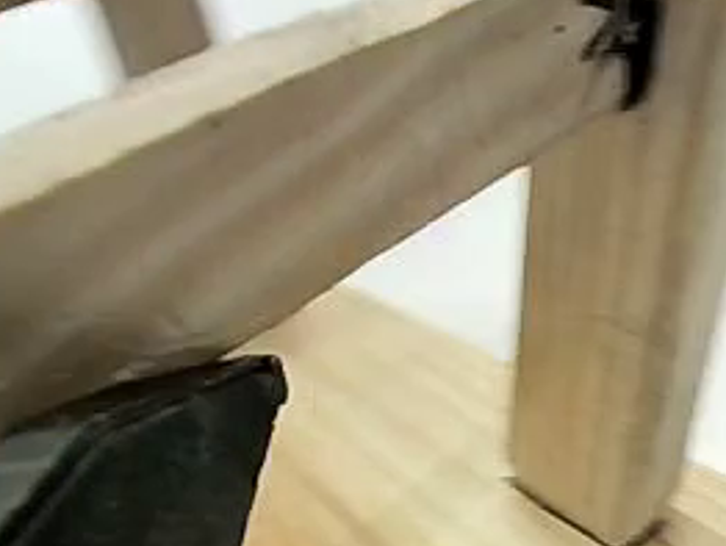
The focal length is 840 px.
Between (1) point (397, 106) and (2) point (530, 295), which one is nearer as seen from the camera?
(1) point (397, 106)

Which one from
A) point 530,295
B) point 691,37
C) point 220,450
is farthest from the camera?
point 530,295

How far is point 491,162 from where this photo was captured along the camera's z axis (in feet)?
0.358

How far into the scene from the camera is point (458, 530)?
0.193m

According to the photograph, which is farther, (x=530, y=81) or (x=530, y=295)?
(x=530, y=295)

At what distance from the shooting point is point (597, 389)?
0.523 feet

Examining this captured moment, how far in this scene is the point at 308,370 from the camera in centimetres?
26.2

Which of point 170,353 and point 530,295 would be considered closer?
point 170,353

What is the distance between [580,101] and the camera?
0.114 m

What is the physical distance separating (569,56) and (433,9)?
2.4 cm

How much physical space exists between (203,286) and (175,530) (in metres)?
0.025

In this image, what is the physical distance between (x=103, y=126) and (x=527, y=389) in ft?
0.391

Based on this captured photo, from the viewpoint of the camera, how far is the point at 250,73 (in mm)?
84

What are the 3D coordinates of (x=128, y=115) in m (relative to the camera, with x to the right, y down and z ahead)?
(-0.019, -0.013, 0.079)

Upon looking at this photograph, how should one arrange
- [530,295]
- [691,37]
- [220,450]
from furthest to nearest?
[530,295] → [691,37] → [220,450]

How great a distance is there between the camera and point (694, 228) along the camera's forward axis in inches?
5.07

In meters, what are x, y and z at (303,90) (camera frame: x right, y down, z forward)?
(-0.005, -0.018, 0.087)

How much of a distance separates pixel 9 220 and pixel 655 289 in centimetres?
10.0

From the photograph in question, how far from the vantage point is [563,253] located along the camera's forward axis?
5.95 inches

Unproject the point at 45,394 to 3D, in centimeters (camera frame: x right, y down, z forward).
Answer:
(-2.8, 1.1, 8.5)

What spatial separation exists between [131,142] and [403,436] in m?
0.162

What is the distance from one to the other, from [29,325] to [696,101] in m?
0.090

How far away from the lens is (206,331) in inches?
3.72
